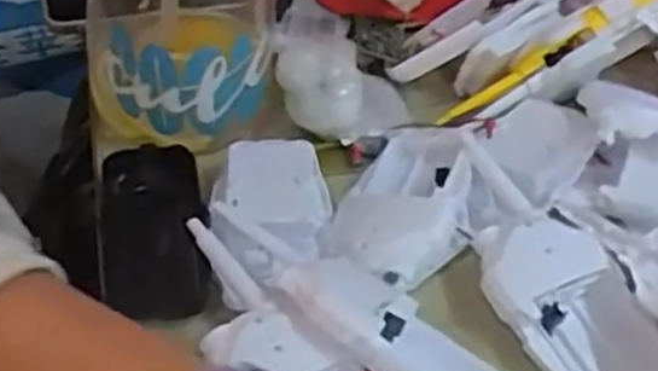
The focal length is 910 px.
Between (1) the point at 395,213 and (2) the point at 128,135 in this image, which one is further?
(2) the point at 128,135

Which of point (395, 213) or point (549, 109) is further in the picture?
point (549, 109)

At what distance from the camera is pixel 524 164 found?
50.1cm

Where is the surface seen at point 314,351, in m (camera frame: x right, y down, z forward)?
(-0.007, 0.071, 0.408)

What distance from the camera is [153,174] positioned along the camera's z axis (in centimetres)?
50.7

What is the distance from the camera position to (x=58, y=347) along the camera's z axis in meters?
0.27

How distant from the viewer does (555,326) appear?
440 millimetres

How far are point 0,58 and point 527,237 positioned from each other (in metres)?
0.45

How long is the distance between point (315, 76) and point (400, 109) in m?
0.06

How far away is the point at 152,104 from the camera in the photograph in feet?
1.64

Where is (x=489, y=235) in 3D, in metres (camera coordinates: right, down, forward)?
(0.078, 0.023, 0.467)

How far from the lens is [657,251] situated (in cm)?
46.3

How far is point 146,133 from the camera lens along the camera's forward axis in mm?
529

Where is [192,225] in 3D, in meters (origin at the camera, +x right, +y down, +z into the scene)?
(-0.068, 0.020, 0.453)

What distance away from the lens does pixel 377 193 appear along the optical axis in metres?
0.50

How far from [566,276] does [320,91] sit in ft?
0.54

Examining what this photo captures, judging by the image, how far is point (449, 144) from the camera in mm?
513

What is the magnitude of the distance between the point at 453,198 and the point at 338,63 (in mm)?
100

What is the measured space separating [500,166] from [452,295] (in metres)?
0.07

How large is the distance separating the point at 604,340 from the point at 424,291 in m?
0.09
